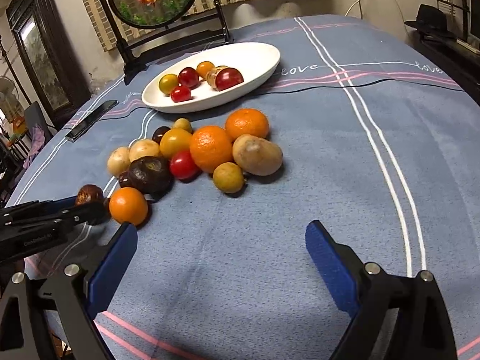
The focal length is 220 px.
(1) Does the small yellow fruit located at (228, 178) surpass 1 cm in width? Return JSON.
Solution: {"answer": true}
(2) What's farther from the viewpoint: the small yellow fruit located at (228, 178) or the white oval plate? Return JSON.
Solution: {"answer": "white oval plate"}
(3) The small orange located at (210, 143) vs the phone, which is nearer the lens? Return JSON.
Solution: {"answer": "small orange"}
